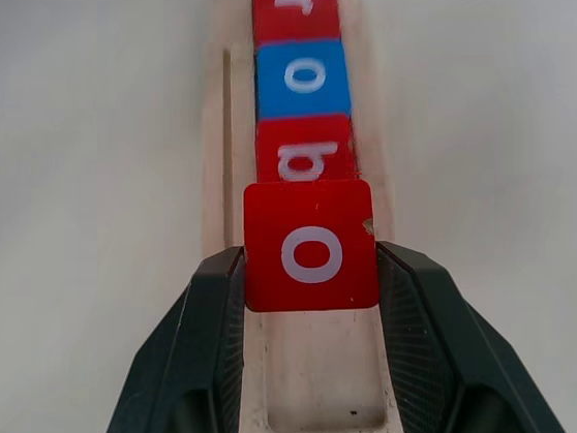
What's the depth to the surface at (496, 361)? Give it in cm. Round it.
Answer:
6
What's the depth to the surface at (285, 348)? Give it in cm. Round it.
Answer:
12
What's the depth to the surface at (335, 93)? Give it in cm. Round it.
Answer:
13
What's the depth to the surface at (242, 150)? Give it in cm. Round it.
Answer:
14
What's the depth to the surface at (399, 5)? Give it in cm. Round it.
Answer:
16
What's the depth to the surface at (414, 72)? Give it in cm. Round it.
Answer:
15
